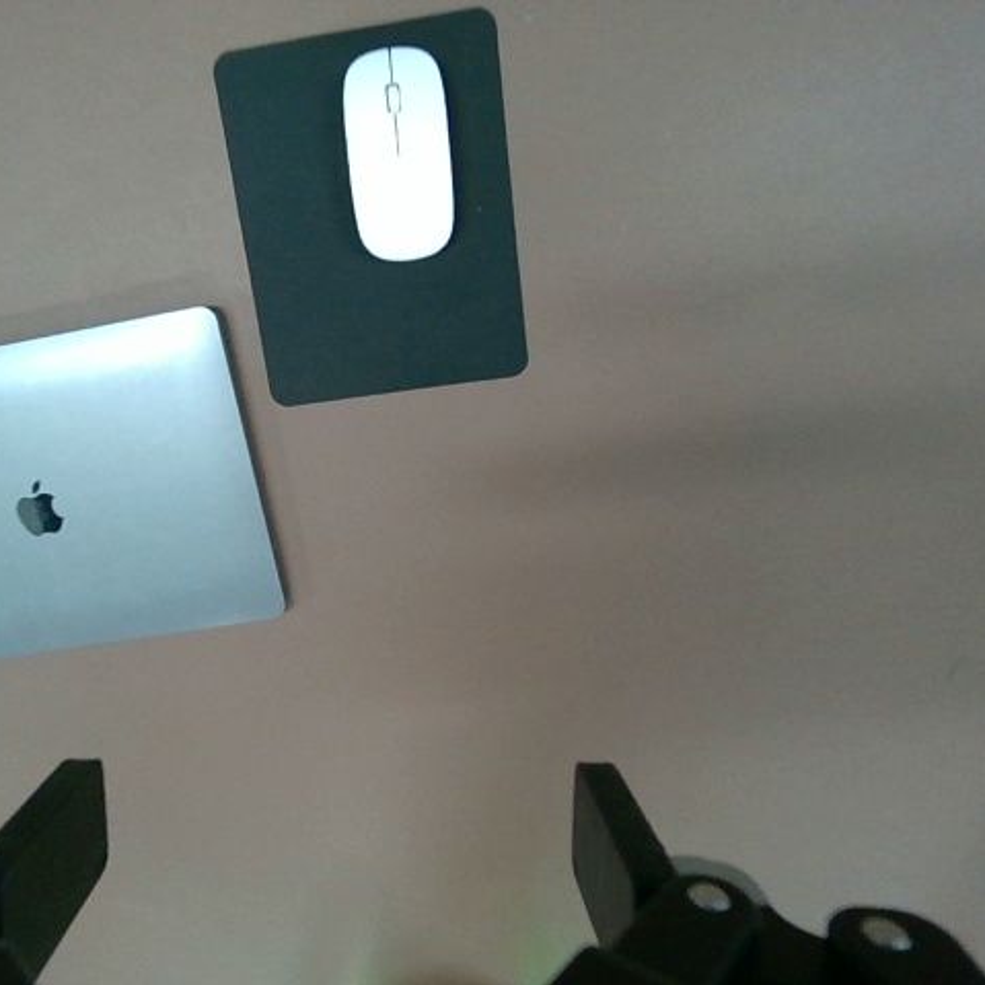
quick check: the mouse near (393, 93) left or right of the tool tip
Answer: Right!
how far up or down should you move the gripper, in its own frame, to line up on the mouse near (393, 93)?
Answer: Up 26.4 cm
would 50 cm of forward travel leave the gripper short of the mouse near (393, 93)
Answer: no
